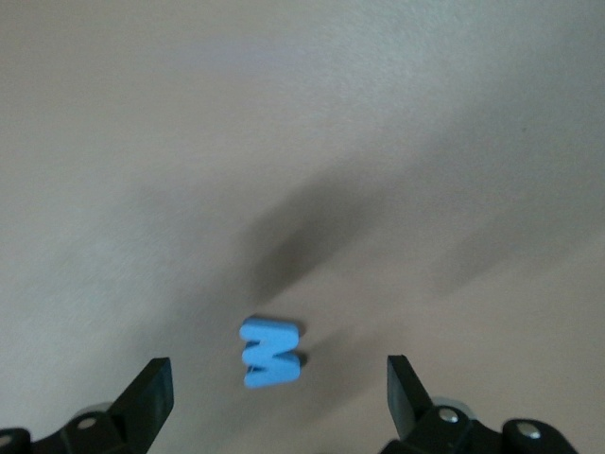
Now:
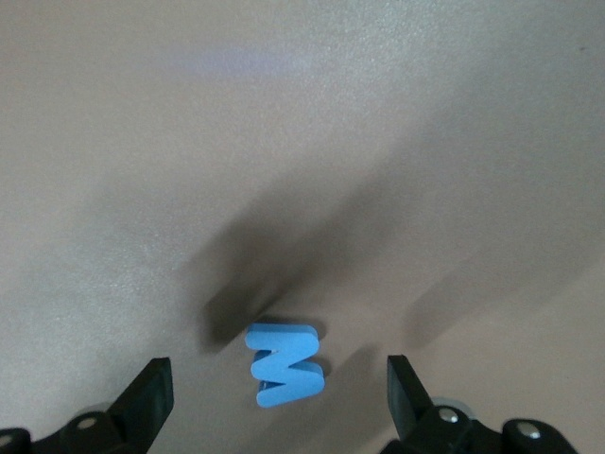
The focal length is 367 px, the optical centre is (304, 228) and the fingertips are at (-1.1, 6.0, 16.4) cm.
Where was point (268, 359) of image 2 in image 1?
[257, 348]
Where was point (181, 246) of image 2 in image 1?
[200, 245]
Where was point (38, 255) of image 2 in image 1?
[70, 245]
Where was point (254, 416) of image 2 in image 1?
[241, 394]
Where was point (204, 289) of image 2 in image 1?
[213, 285]
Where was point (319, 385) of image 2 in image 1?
[296, 373]
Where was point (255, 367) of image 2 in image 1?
[245, 354]
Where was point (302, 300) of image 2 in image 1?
[295, 296]
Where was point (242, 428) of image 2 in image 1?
[230, 404]
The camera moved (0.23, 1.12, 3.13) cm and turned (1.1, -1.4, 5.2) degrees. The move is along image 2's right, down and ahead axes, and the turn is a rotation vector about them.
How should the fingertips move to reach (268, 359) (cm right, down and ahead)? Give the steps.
In image 1: (257, 348)
Lens distortion: small
With the camera's turn undone = (257, 348) rotated by (-1.1, 1.4, -5.2) degrees = (277, 359)
Shift in x = 277 - 268 = 9 px, too small to triangulate
Depth ≈ 16.3 cm
Right of the camera = (x - centre x) × depth / focal length = (268 - 304) × 16.3 / 367 = -1.6 cm
Down from the camera = (y - centre y) × depth / focal length = (359 - 228) × 16.3 / 367 = 5.8 cm
From the fingertips = (right, down, depth) - fingertips = (-1.6, 5.8, 16.3) - (-1.1, 6.0, 16.4) = (-0.5, -0.2, -0.1) cm
Between the fingers? yes
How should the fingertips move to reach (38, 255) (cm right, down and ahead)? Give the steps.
In image 1: (70, 245)
Lens distortion: small
With the camera's turn undone = (70, 245) rotated by (-1.1, 1.4, -5.2) degrees = (85, 272)
Shift in x = 85 - 38 = 47 px
Pixels from centre = 85 - 304 = -219 px
Depth = (focal length × move right - pixels from centre × move ahead) / shift = (367 × 0.23 - (-219) × 3.13) / 47 = (84.41 - (-685.47)) / 47 = 769.88 / 47 = 16.4 cm
Right of the camera ≈ -12.1 cm
Down from the camera ≈ 1.2 cm
From the fingertips = (right, down, depth) - fingertips = (-12.1, 1.2, 16.4) - (-1.1, 6.0, 16.4) = (-11.0, -4.8, 0.0) cm
Between the fingers? no
